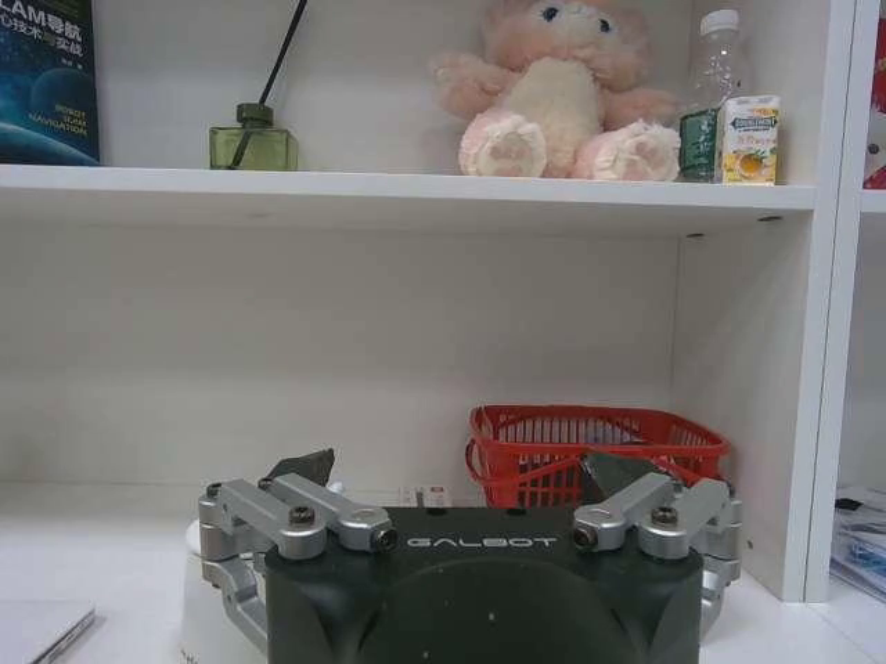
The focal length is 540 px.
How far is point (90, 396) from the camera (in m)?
0.68
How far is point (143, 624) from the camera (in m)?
0.40
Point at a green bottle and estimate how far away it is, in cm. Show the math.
Location: (254, 145)
Edges: (209, 137), (294, 137)
Size in the image = 294 - 209 = 85 px
True size ≈ 9.6 cm
Depth = focal length × true size / size in the image = 540 × 9.6 / 85 = 61.0 cm
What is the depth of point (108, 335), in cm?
67.0
